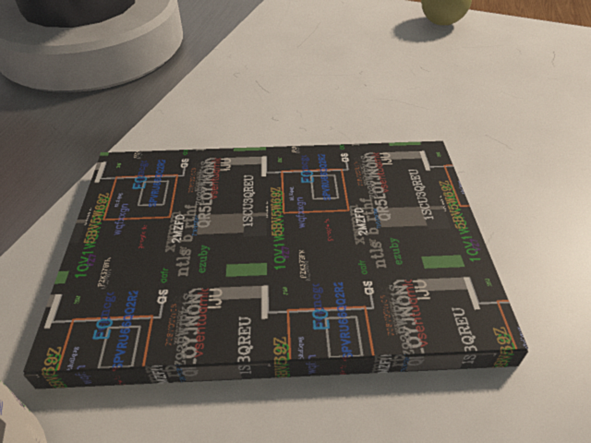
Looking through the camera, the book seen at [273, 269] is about 22.1 cm away.
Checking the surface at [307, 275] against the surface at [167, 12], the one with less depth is the surface at [307, 275].
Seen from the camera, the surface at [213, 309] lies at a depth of 20.7 cm.
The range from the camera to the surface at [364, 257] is 22.6 cm.
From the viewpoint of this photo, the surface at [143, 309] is 20.8 cm away.
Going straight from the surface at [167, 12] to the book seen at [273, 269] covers 24.2 cm.
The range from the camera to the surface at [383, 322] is 20.2 cm.
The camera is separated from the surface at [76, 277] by 21.9 cm.
